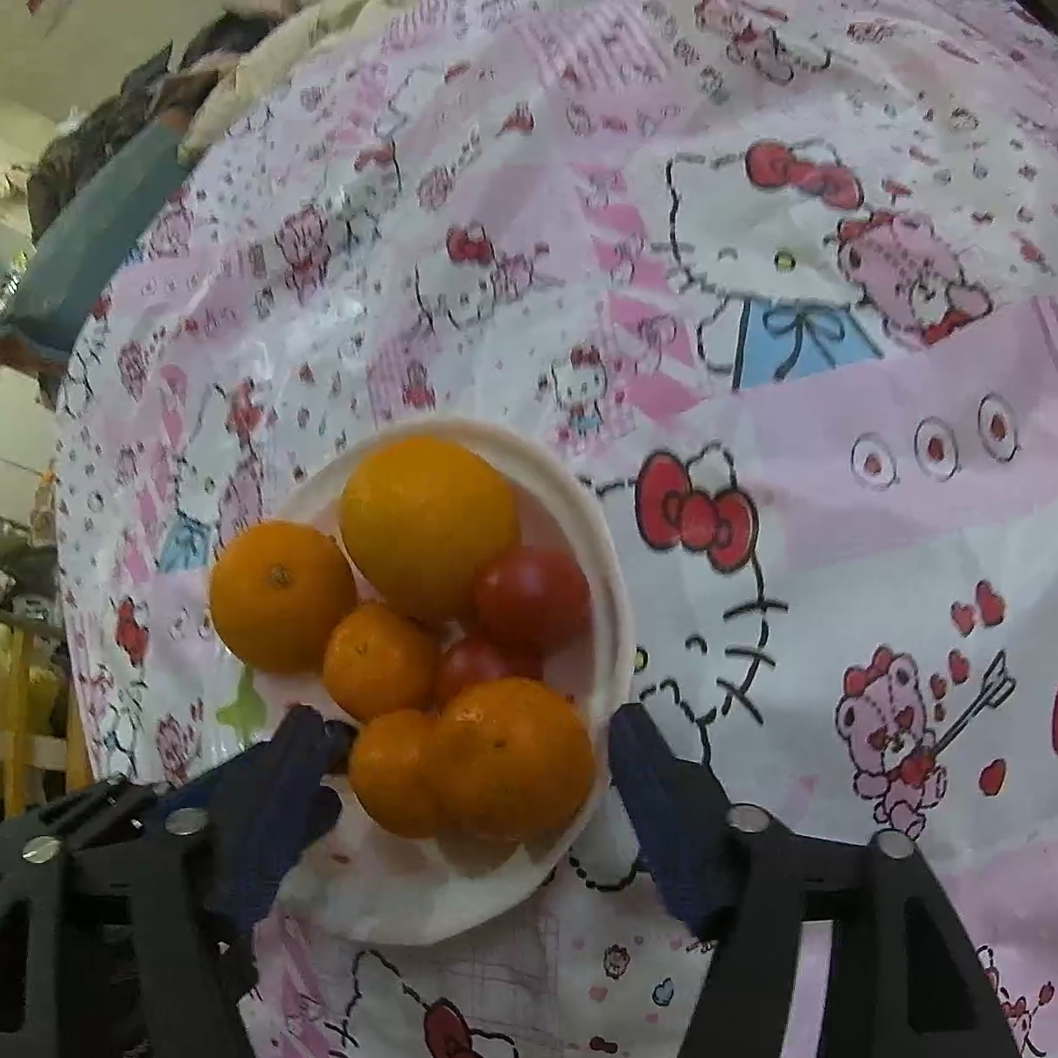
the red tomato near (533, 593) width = 1.3 inches
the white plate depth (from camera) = 6.7 inches
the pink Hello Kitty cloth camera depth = 5.2 inches
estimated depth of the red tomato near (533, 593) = 5.8 inches
